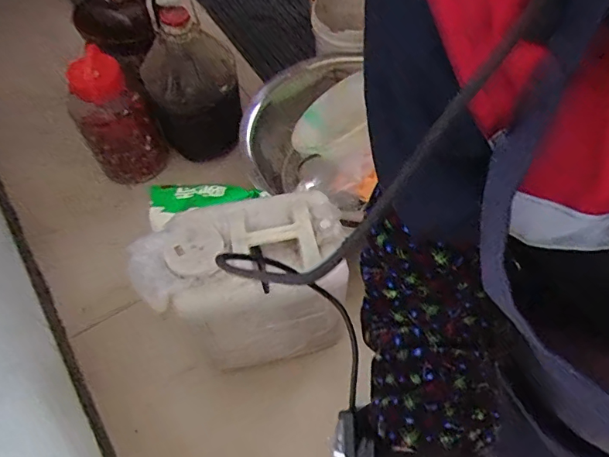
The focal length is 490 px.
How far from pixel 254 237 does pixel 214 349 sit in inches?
10.27

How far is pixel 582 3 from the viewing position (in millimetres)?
140

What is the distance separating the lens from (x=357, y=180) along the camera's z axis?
48.16 inches

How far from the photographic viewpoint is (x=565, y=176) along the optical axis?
0.163 metres

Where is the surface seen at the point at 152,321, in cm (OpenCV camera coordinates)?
(-37.8, 23.4, 125.0)

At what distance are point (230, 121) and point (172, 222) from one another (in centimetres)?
66.5

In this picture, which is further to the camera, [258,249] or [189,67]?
[189,67]

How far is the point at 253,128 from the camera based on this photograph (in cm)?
130.6

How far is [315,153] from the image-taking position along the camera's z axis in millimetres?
1349

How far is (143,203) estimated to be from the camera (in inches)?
59.57

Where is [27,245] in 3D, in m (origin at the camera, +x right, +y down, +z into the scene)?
(-0.699, 0.042, 1.290)

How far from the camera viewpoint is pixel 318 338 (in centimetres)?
108.2

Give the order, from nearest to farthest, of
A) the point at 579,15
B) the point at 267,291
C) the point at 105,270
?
the point at 579,15
the point at 267,291
the point at 105,270

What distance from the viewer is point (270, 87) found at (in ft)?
4.479

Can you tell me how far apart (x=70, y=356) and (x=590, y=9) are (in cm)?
123.9

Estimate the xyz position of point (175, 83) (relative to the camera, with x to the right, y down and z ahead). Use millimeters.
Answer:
(-308, -347, 1190)

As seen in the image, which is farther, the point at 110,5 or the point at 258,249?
the point at 110,5

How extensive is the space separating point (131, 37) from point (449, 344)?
126.7 centimetres

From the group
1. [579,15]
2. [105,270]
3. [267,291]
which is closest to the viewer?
[579,15]

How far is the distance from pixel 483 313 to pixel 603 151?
19.2 cm

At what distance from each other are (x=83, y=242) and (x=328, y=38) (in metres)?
0.915

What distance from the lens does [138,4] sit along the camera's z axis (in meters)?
1.274

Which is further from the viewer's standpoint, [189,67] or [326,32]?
[326,32]
